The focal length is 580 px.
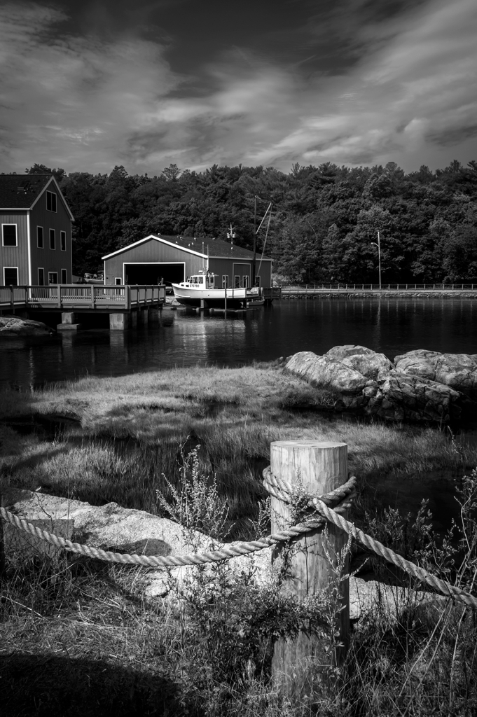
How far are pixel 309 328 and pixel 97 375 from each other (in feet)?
63.7

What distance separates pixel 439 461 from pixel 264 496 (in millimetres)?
3016

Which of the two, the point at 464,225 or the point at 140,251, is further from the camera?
the point at 464,225

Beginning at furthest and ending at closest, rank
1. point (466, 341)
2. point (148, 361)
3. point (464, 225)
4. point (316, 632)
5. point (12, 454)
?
point (464, 225) > point (466, 341) > point (148, 361) > point (12, 454) > point (316, 632)

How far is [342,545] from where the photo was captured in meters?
2.63

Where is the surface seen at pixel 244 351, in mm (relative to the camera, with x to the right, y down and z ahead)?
(234, -307, 24234)

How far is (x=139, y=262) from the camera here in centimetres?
5428

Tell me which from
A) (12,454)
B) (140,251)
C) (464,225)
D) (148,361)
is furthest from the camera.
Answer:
(464,225)

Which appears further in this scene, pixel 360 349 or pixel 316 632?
pixel 360 349

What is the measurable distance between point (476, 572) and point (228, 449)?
19.0ft

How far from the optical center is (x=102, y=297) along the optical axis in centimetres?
3297

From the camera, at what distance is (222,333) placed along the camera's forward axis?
32031 millimetres

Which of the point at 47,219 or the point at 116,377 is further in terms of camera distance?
the point at 47,219

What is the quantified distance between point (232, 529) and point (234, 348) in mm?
19698

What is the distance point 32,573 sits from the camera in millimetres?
3740

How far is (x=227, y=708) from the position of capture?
2.62 metres

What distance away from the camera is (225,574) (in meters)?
2.93

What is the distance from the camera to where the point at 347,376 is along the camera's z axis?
1364 cm

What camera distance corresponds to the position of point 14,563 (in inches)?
150

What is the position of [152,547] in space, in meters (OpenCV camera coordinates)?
(-0.66, 1.46, 4.47)

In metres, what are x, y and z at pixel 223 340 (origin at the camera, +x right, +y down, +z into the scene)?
(-0.72, -0.87, 28.41)

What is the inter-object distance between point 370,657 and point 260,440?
621 centimetres

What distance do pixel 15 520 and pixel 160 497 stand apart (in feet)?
2.68
